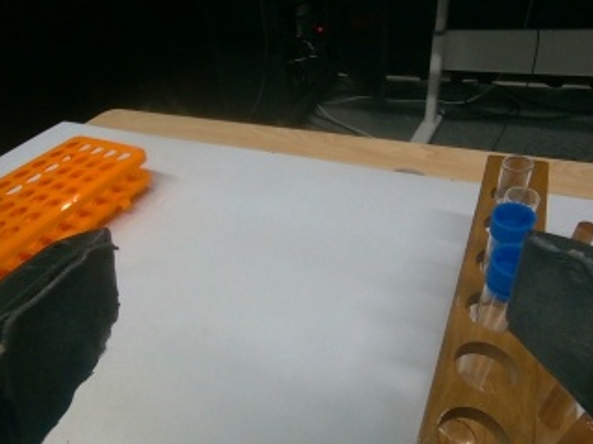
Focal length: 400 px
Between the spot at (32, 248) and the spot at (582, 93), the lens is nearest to the spot at (32, 248).
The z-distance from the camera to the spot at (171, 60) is 155.3 centimetres.
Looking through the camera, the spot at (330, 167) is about 44.4 centimetres away.
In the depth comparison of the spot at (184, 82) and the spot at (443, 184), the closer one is the spot at (443, 184).
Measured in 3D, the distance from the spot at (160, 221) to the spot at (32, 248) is 11.5 centimetres.
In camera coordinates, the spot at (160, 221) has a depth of 39.9 centimetres.
